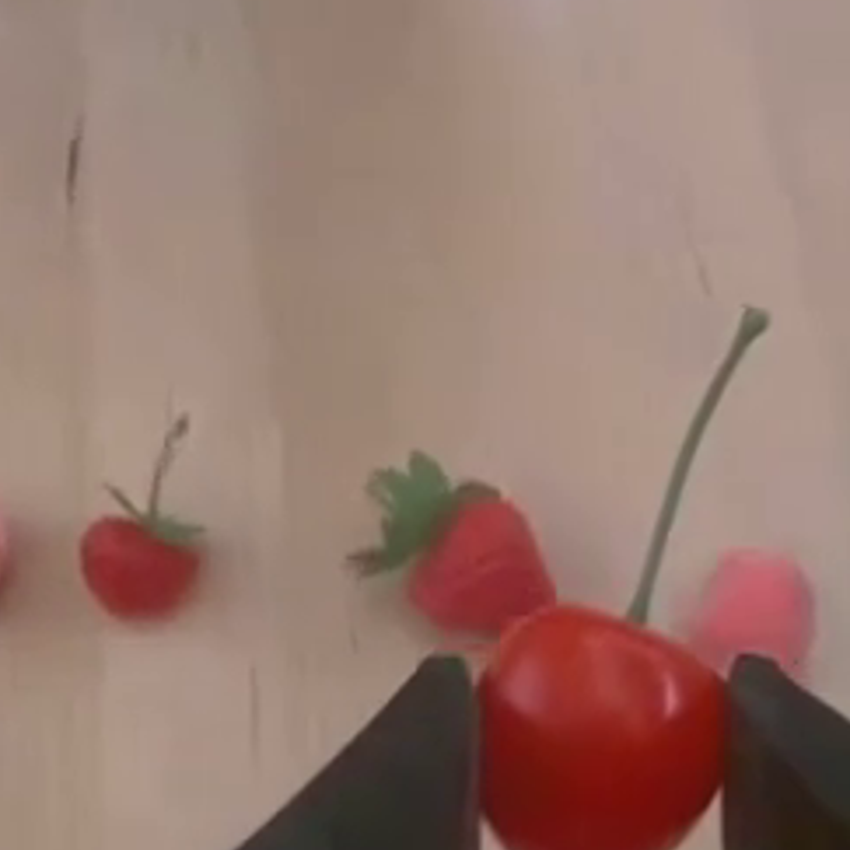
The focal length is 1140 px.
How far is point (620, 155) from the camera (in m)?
0.31
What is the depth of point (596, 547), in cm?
27.5
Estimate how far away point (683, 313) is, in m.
0.30
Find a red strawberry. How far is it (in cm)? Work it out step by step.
Position in the image: (456, 529)
Edge pixels: (417, 604), (495, 492)
Span in the image = sqrt((495 - 417)**2 + (604 - 492)**2) = 136 px
Real span ~ 3.0 cm
Depth = focal length * real span / span in the image = 1140 * 3.0 / 136 = 25.1 cm
